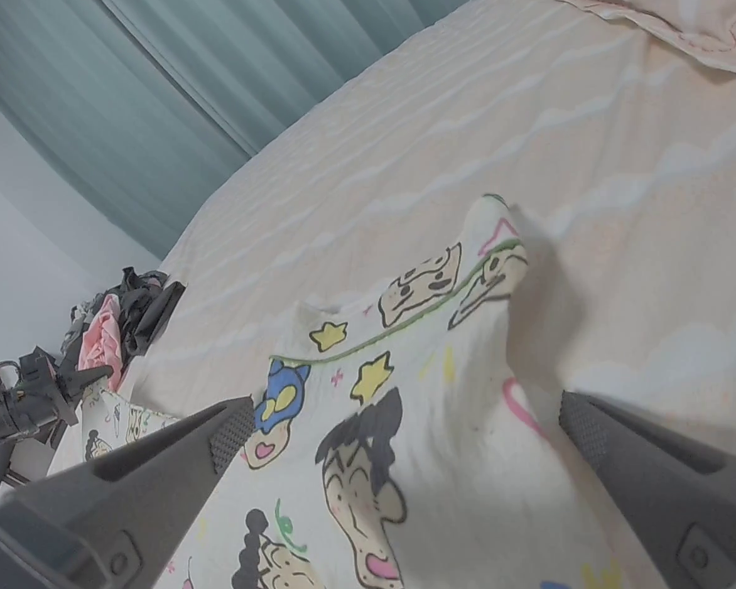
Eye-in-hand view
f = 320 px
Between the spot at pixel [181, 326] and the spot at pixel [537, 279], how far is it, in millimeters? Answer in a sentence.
The estimated distance from the spot at pixel [181, 326] to the spot at pixel [537, 279] is 461 millimeters.

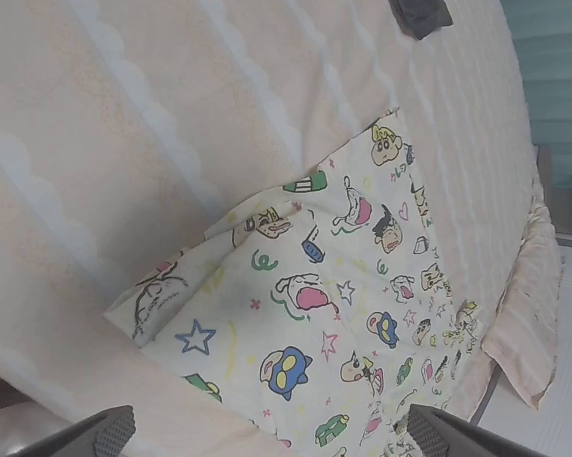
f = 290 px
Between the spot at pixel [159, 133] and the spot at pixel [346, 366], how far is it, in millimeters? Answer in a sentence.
The estimated distance from the spot at pixel [159, 133] to the spot at pixel [346, 366] is 242 millimeters.

